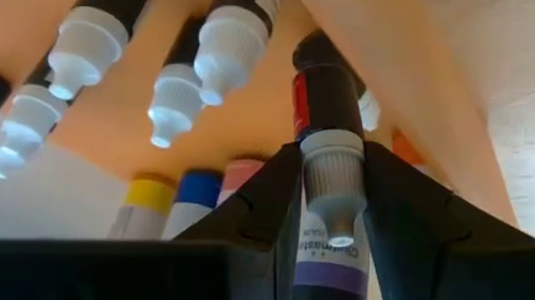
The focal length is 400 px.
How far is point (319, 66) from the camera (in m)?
0.119
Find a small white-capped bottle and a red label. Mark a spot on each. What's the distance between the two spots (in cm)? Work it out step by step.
Small white-capped bottle: pixel (236, 30), depth ≈ 10.9 cm
Red label: pixel (299, 83), depth ≈ 11.4 cm
Difference across the image ≈ 2.2 cm
Depth difference = 11.4 − 10.9 = 0.5 cm
Distance = √(difference across the image² + depth difference²) = √(2.2² + 0.5²) = 2.3 cm
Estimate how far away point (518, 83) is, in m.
0.150
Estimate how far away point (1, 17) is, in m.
0.165
